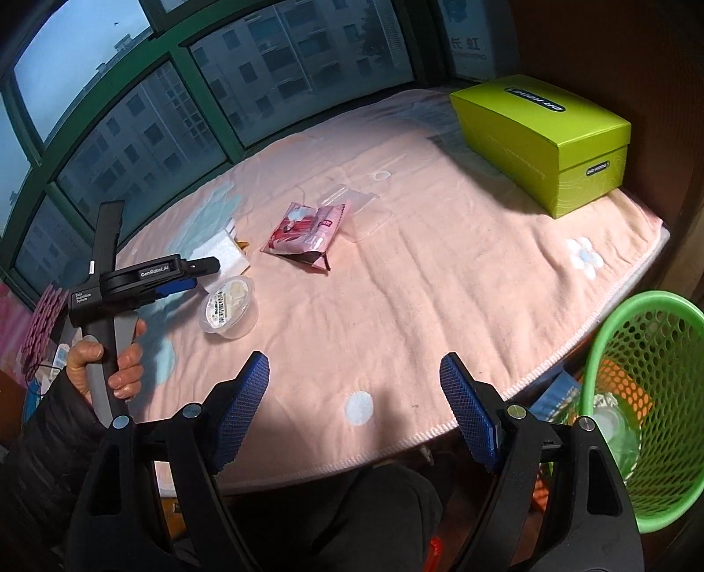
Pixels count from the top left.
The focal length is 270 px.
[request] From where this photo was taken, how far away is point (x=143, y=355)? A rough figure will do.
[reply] Approximately 0.29 m.
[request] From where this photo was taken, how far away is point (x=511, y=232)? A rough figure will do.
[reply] Approximately 0.22 m.
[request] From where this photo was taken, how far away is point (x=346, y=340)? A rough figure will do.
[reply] Approximately 0.21 m.
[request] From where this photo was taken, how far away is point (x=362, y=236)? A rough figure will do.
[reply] Approximately 0.29 m.
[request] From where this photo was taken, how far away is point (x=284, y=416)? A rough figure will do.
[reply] Approximately 0.19 m.
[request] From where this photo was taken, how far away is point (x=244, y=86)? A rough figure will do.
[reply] Approximately 0.53 m.
